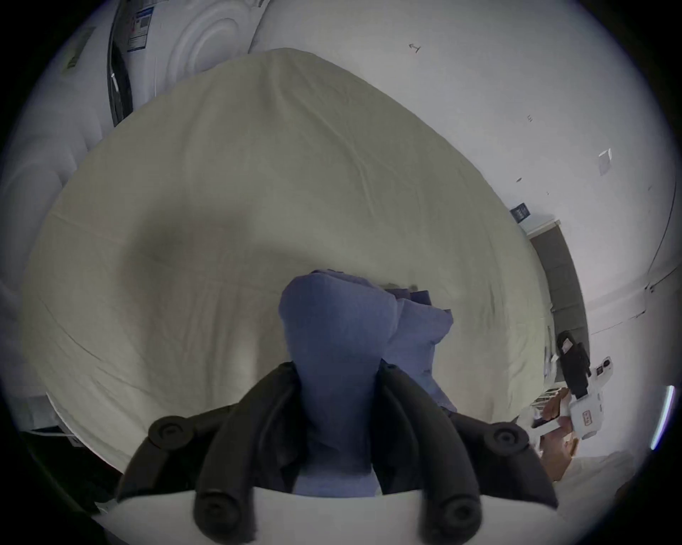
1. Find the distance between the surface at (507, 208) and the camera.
about 101.0 cm
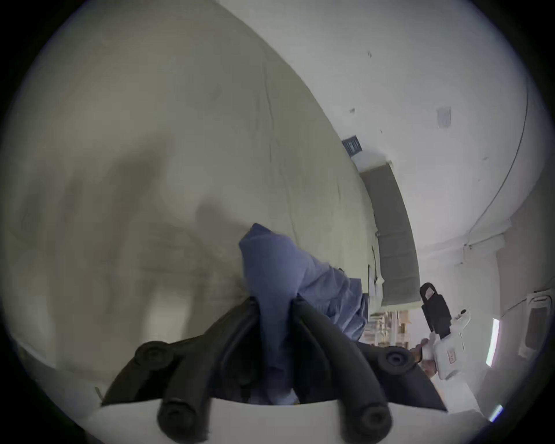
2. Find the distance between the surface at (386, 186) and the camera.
about 115.0 cm
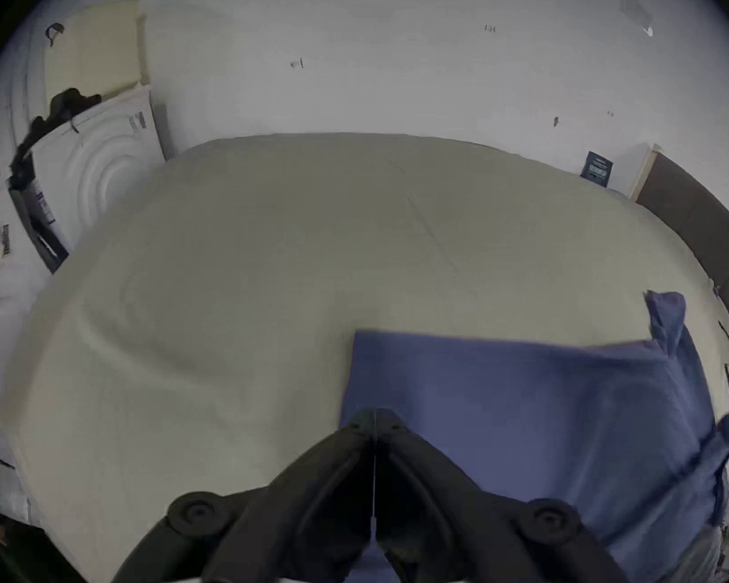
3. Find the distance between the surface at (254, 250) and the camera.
about 29.9 cm
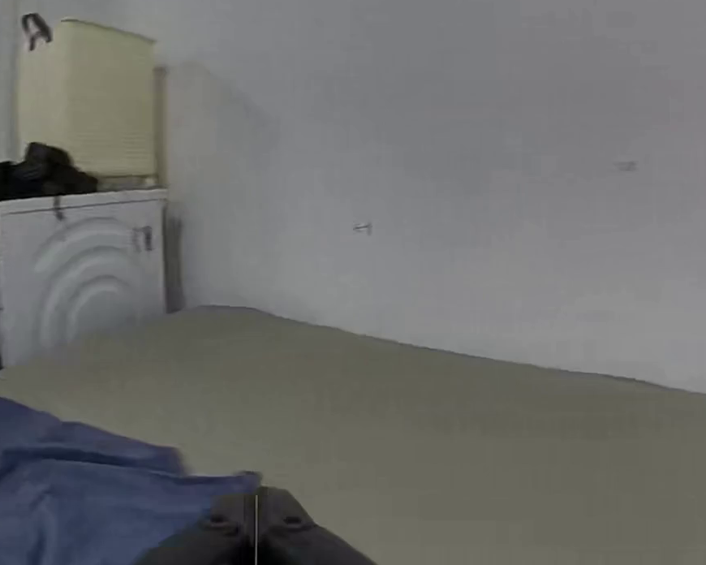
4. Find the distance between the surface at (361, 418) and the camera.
about 72.5 cm
